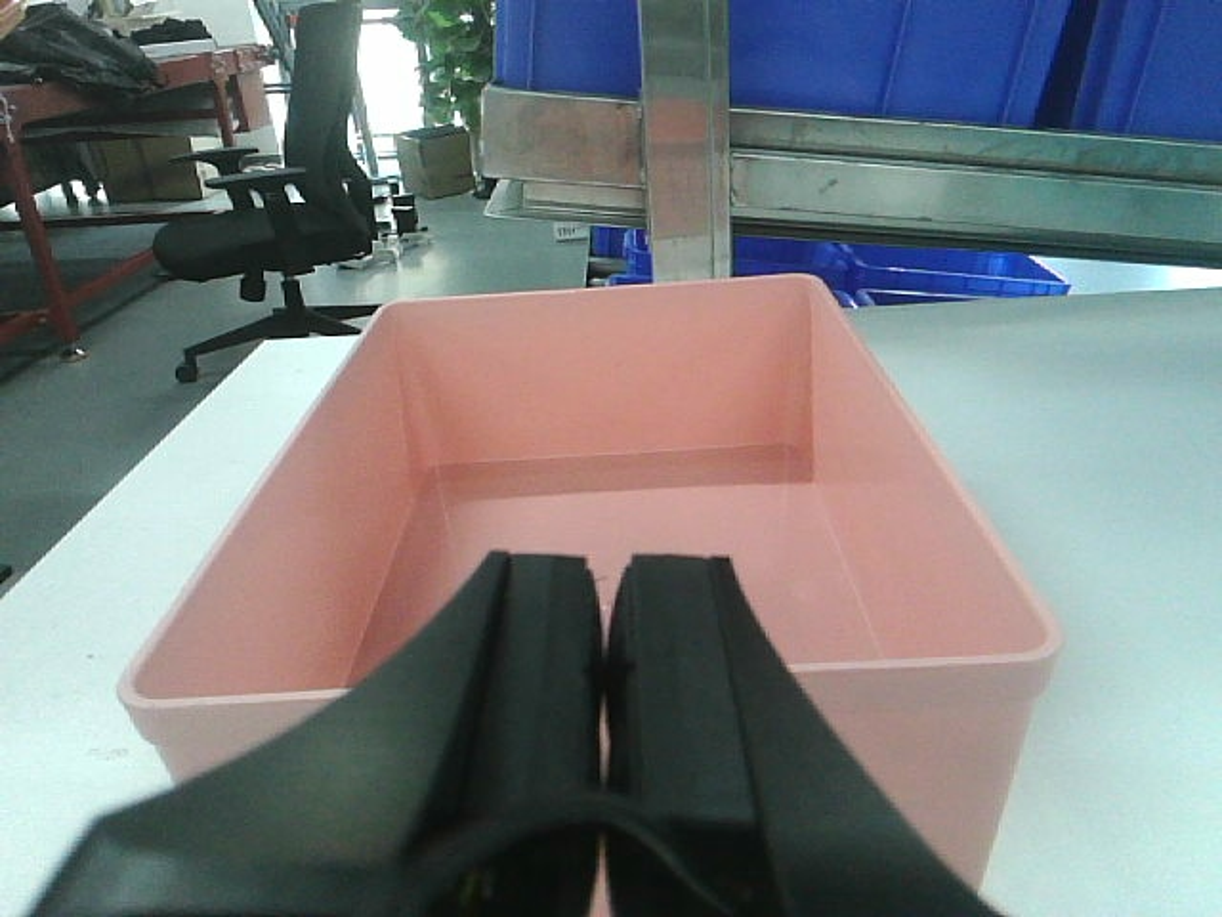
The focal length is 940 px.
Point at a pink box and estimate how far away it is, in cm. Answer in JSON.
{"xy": [680, 419], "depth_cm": 52.6}
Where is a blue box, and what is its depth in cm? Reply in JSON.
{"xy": [892, 58], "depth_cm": 72.0}
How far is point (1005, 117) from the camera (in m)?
0.708
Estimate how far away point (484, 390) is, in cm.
51.9
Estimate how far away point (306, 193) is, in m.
2.734
